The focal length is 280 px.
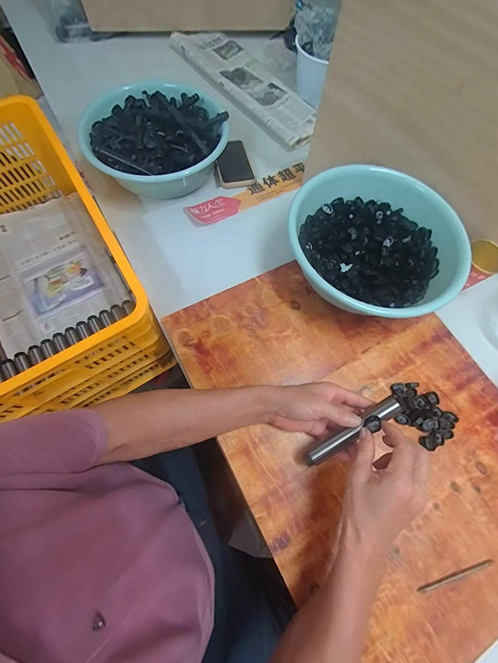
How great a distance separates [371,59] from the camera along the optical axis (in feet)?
1.411

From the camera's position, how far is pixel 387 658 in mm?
349

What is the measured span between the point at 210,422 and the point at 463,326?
20.35 inches

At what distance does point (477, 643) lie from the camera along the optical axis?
0.360m

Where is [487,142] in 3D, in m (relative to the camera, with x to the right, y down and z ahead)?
(0.375, -0.298, 0.448)

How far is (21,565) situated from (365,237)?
63.4 centimetres

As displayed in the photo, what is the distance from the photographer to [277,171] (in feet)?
2.216

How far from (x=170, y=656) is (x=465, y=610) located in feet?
1.241

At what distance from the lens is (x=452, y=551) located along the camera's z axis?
1.299 ft

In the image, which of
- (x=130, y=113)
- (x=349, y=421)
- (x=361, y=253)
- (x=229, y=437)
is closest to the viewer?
(x=349, y=421)

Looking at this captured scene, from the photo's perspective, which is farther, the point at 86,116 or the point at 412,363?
the point at 86,116

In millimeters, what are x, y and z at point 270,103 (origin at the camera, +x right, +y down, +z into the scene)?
(58, -602, 752)

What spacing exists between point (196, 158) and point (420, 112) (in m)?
0.397

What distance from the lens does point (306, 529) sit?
396 millimetres

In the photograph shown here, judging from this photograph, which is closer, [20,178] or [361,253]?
[361,253]

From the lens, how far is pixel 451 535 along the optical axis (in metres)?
0.403

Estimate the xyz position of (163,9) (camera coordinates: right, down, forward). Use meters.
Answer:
(-0.247, -0.927, 0.820)

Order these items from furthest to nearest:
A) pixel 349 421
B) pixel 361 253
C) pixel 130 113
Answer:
pixel 130 113, pixel 361 253, pixel 349 421

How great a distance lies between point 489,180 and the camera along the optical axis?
482mm

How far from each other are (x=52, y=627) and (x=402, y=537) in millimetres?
415

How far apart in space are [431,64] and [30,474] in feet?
2.264

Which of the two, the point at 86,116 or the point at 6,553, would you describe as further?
the point at 86,116

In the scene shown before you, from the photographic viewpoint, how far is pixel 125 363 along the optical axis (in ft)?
1.882
